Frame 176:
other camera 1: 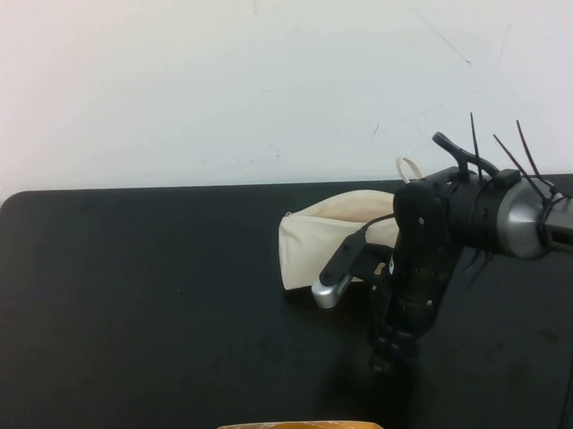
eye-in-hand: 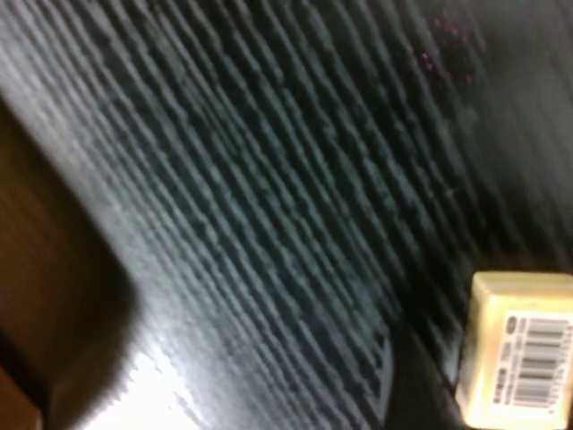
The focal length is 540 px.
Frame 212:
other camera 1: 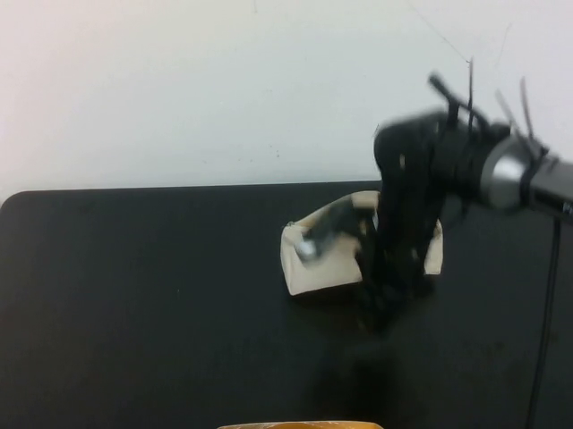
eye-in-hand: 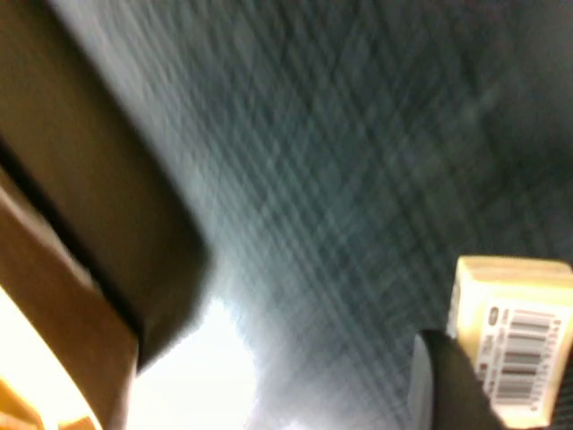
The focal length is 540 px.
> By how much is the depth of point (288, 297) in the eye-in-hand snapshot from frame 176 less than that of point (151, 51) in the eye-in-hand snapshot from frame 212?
1.1 inches
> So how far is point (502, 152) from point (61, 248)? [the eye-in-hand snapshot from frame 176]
3.6 inches
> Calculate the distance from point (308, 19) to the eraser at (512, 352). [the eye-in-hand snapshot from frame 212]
3.5 inches
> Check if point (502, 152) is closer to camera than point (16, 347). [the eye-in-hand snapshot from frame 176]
Yes
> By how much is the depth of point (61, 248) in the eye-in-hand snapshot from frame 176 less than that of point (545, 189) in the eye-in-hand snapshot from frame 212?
1.1 inches
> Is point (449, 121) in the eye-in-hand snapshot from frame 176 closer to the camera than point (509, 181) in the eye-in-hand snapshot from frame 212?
Yes
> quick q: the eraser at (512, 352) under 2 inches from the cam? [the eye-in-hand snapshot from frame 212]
No
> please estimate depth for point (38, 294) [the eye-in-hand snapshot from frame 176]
4.8 inches
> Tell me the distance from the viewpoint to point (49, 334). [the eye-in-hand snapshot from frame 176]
4.9 inches
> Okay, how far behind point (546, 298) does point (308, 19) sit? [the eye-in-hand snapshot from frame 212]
1.0 inches
